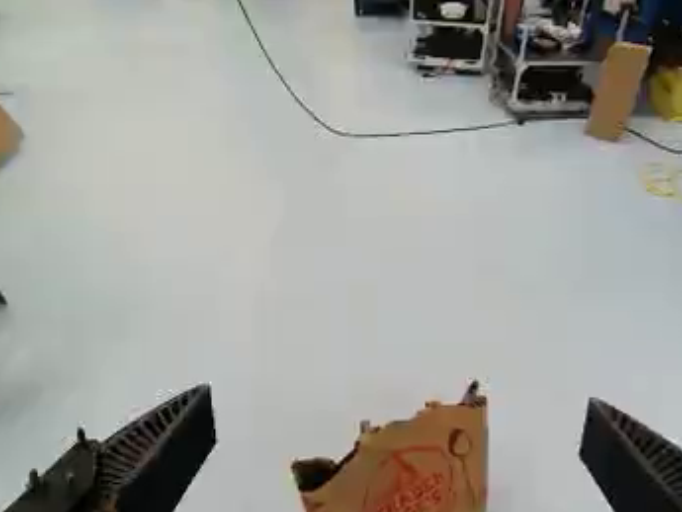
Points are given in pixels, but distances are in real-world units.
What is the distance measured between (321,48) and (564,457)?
3762 mm

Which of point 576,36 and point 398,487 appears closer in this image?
point 398,487

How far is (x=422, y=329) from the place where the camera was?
1.394m

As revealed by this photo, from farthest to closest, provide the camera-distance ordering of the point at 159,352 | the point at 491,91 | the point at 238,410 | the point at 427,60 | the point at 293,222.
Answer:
the point at 427,60
the point at 491,91
the point at 293,222
the point at 159,352
the point at 238,410

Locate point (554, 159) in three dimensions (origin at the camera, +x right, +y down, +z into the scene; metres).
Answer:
(1.056, -0.484, 2.297)

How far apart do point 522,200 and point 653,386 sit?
3.304 feet

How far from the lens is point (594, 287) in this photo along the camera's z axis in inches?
59.11

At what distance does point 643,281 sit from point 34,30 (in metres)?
5.167

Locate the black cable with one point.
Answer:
[427,133]

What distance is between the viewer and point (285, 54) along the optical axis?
12.753ft

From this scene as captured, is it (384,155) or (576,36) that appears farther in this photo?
(576,36)

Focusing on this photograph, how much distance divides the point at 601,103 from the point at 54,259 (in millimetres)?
2576

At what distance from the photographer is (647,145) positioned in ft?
7.880

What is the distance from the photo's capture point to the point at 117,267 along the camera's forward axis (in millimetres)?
1697

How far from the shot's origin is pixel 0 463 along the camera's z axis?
3.630 ft

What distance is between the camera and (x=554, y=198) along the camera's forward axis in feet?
6.501

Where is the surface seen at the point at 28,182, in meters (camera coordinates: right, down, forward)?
(-1.323, -0.304, 2.209)

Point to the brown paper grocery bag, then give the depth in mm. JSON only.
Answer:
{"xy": [406, 499], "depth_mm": 800}

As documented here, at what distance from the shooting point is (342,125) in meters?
2.678
